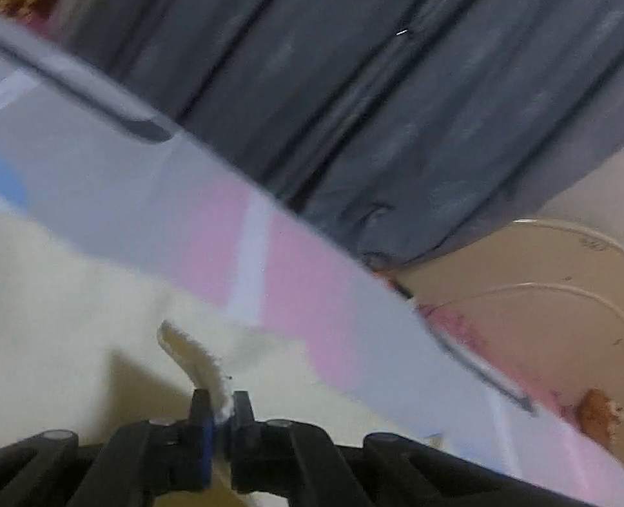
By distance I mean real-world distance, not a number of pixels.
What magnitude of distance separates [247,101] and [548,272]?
1.08 m

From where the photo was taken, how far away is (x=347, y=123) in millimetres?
1217

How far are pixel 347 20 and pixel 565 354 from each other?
138.2cm

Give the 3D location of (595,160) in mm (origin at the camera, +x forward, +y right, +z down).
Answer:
(1180, 817, -272)

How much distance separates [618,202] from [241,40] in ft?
4.16

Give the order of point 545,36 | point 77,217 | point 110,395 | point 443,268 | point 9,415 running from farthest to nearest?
point 443,268, point 545,36, point 77,217, point 110,395, point 9,415

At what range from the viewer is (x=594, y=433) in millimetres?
1605

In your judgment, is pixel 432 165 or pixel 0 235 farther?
pixel 432 165

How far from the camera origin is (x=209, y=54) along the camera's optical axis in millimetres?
1108

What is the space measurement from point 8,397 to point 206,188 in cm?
25.7

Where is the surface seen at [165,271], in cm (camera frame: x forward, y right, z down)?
(28.3, -8.8, 1.1)

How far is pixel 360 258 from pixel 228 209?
3.037ft

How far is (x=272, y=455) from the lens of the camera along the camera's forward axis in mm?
102

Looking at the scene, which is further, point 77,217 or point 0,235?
point 77,217

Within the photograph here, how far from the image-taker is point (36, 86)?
319 millimetres

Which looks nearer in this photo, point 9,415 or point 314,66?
point 9,415

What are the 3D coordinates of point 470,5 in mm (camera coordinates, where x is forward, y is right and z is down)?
(1067, 430, -628)

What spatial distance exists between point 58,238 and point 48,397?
102 mm

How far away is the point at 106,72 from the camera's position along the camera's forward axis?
44.10 inches

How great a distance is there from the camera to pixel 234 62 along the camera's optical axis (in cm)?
112.9

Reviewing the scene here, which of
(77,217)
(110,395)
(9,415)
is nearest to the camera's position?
(9,415)

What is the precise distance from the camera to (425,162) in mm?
1226

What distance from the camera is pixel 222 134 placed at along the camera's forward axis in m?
1.23
